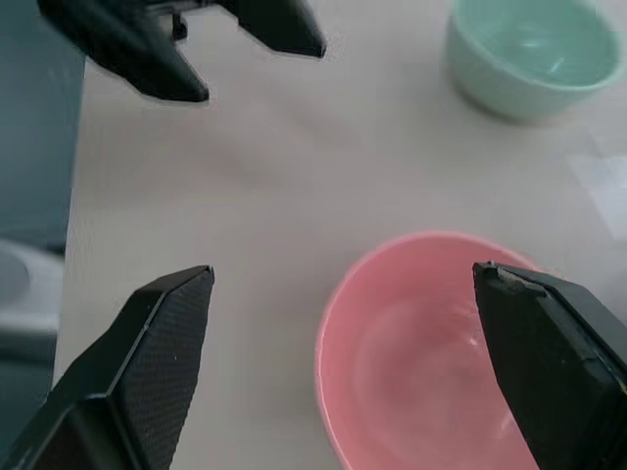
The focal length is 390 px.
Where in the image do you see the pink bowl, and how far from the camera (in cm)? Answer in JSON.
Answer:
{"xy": [431, 353], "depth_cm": 21.7}

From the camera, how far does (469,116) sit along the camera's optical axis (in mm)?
307

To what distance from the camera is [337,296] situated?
179 mm

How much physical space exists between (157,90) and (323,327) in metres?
0.118

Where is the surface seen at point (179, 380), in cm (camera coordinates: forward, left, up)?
(7.6, 2.6, -2.9)

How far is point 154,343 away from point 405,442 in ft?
0.570

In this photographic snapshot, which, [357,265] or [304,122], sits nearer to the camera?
[357,265]

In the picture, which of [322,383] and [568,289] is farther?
[322,383]

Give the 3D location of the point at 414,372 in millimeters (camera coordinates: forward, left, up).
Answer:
(212, -59, -76)

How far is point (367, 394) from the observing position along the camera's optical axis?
0.200 meters

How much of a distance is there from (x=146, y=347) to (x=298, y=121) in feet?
0.762

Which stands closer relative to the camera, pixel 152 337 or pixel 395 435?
pixel 152 337

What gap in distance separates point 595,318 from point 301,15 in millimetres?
171

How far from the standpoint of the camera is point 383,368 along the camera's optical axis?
0.209 meters

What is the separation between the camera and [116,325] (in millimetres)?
68

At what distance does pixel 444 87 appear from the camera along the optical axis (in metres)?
0.315

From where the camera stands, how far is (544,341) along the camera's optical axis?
69 mm

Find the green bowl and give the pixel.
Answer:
(534, 54)

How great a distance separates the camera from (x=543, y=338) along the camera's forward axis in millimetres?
69
